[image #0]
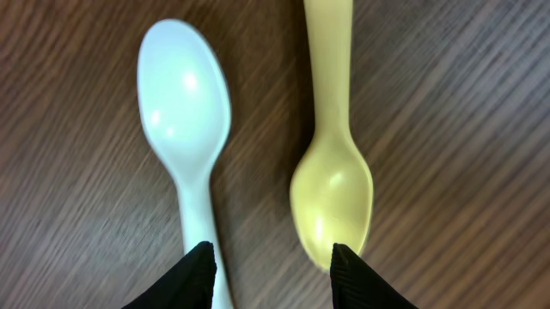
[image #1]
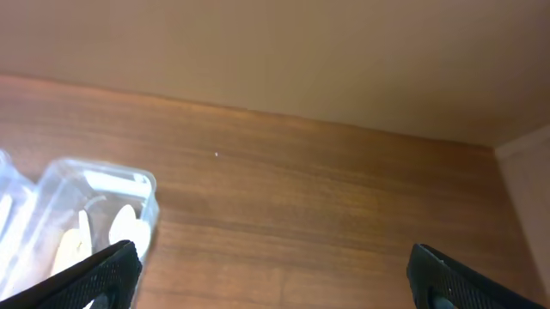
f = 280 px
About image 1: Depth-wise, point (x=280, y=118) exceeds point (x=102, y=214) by 147 mm.
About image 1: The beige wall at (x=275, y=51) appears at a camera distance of 422 mm.
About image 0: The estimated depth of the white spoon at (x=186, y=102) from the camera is 98 mm.
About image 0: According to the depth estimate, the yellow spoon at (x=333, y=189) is 107 mm from the camera.
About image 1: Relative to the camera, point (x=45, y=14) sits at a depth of 381 mm.
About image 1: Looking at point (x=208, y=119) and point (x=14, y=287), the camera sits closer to point (x=14, y=287).
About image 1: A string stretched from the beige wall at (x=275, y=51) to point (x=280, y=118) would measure 167 mm.
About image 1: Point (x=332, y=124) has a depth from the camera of 585 mm.
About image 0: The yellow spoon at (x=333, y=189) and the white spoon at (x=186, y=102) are 63 mm apart.
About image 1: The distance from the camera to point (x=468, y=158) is 616 mm.
